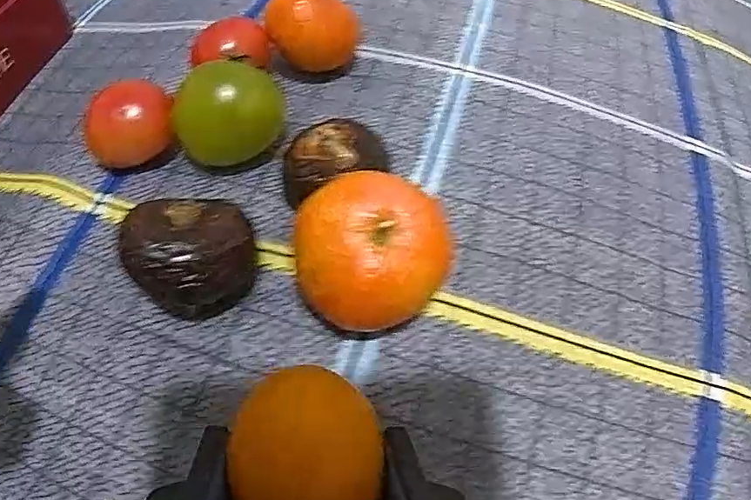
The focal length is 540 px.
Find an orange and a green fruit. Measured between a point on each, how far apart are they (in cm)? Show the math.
Orange: at (305, 459), depth ~ 9.7 cm
Green fruit: at (227, 114), depth ~ 15.7 cm
Gap across the image ~ 9.1 cm
Depth gap = 15.7 - 9.7 = 6.0 cm
Total distance = sqrt(gap across the image**2 + depth gap**2) = sqrt(9.1**2 + 6.0**2) = 10.9 cm
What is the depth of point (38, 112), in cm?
21.1
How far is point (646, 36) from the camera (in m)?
0.209
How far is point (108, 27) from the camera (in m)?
0.242
